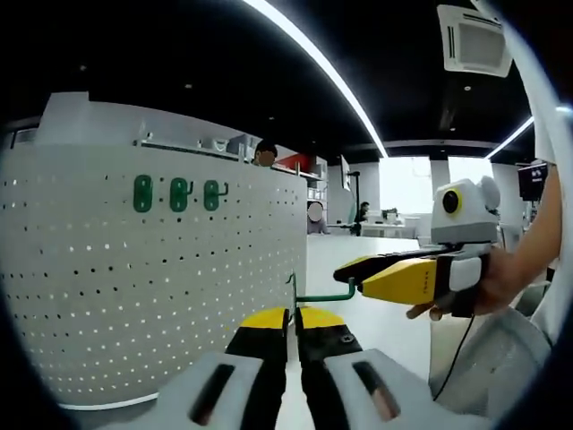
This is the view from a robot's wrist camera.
> Where along the depth axis is the point at (x=298, y=272), counting from the camera? A rough figure will do. Spell it out.
eighteen inches
> Where along the depth axis is the point at (x=247, y=227), counting from the camera? A rough figure will do. Spell it out.
thirteen inches
> Where along the depth axis is the point at (x=368, y=298), counting from the camera? A rough figure will do. Spell it out.
twenty-two inches
> Where along the depth axis is the point at (x=253, y=286), counting from the camera? A rough figure will do. Spell it out.
thirteen inches
> Where along the depth axis is the point at (x=364, y=85), counting from the camera? A rough figure will do. Spell it out.
eighty-nine inches
